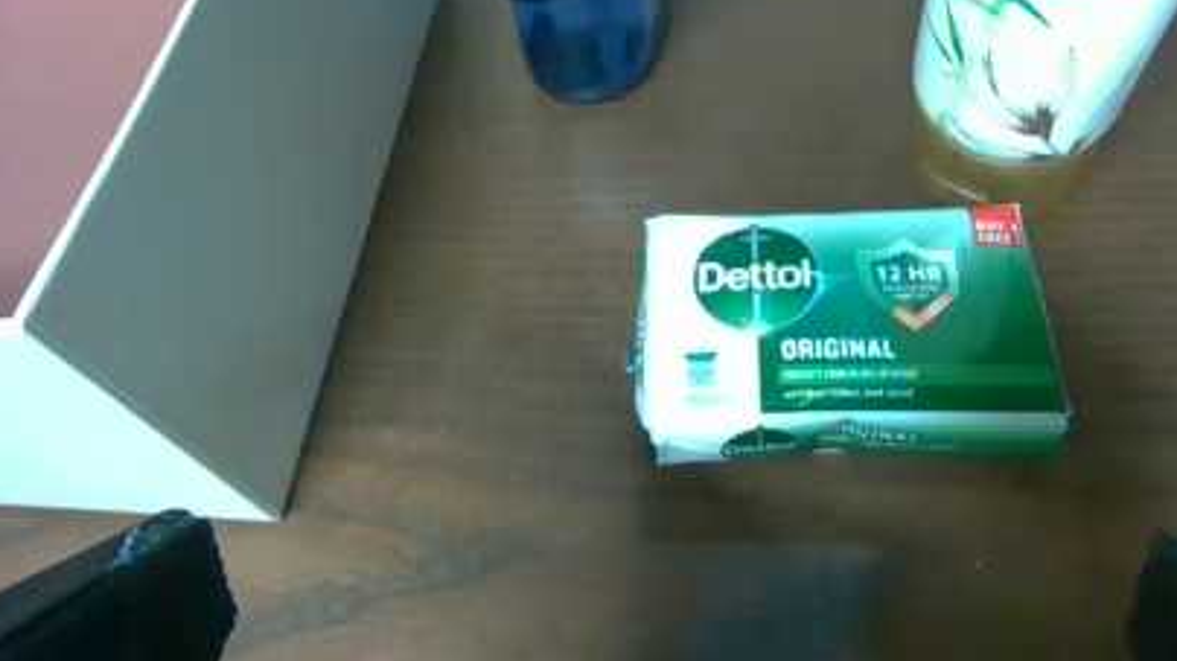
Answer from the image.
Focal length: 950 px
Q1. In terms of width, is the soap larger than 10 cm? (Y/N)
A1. N

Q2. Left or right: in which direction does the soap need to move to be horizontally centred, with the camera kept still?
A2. left

